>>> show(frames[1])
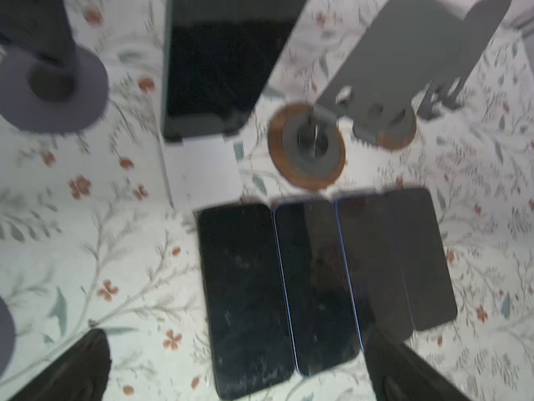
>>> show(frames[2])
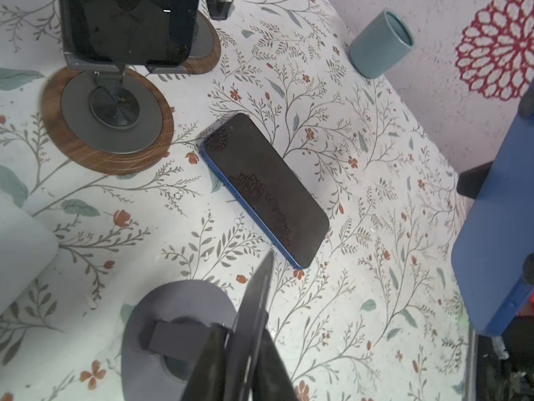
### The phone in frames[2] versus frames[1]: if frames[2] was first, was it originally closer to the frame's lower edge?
No

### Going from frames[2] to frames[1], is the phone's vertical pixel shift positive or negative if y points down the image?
Positive

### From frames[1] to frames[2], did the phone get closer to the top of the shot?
Yes

